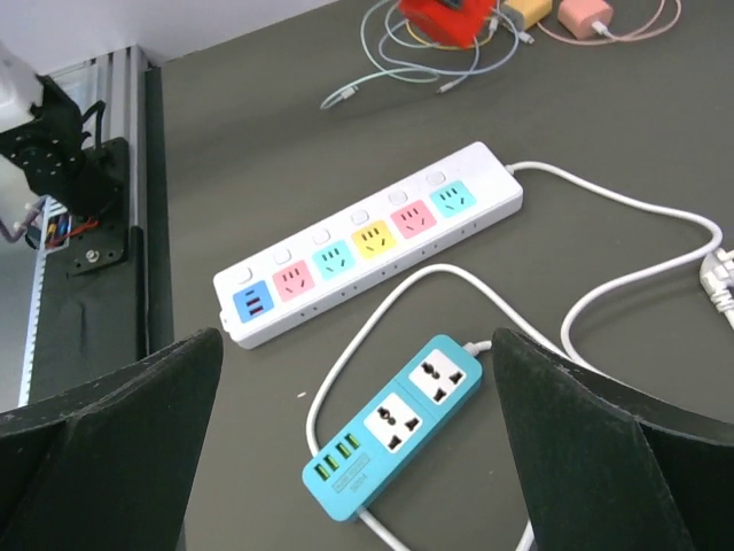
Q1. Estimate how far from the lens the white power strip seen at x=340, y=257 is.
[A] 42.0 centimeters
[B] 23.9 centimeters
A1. [A] 42.0 centimeters

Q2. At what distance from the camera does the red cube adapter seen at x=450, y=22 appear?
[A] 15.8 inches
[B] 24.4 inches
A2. [A] 15.8 inches

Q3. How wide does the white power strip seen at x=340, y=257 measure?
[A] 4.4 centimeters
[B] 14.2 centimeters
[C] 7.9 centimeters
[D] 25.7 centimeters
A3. [C] 7.9 centimeters

